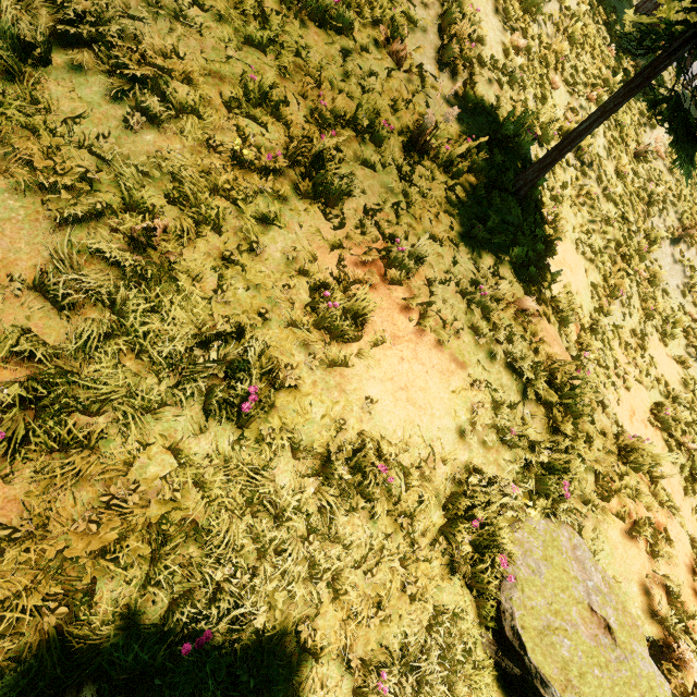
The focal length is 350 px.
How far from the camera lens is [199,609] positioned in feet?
7.10

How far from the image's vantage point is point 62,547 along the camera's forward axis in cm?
193

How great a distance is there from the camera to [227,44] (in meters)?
3.19

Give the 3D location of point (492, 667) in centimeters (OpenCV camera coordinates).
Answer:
(125, 277, 303)

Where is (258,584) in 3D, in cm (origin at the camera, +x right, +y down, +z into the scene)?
(-57, 151, 223)

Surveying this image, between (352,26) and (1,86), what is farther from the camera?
(352,26)

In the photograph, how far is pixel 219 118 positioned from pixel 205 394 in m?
2.35

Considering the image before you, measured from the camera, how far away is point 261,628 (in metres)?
2.25

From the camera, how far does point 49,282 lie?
84.9 inches

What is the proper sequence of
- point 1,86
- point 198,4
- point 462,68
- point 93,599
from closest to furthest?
1. point 93,599
2. point 1,86
3. point 198,4
4. point 462,68

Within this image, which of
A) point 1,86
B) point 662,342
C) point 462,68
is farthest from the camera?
point 662,342

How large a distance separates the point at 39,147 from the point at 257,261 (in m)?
1.59

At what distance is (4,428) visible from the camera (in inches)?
75.6

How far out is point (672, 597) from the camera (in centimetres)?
386

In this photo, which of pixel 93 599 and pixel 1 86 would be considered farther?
pixel 1 86

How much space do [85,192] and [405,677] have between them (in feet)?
14.0

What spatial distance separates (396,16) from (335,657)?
276 inches

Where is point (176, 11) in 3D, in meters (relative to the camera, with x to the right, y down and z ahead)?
(-1.46, -2.88, 2.97)

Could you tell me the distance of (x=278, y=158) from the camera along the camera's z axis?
319 centimetres

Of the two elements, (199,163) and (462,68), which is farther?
(462,68)

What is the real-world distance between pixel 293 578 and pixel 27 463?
1.78m

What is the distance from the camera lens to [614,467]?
14.5 feet

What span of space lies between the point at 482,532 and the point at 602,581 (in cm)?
133
